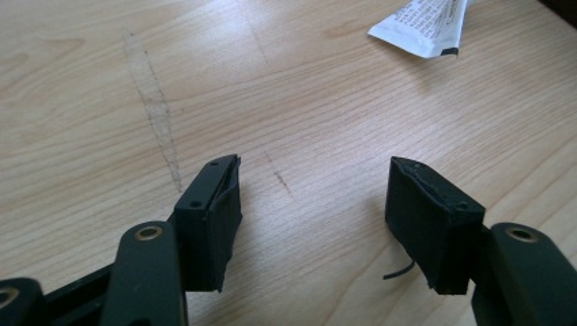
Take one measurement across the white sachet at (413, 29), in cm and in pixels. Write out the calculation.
True span ≈ 4.1 cm
Opposite edges: (370, 29), (462, 29)
Span in pixels = 462 - 370 = 92 px
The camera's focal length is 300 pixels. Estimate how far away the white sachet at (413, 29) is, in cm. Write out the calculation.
Distance = focal length × true span / span in pixels = 300 × 4.1 / 92 = 13.4 cm
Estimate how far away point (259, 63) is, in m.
0.14
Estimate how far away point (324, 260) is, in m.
0.10
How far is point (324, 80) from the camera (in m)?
0.14
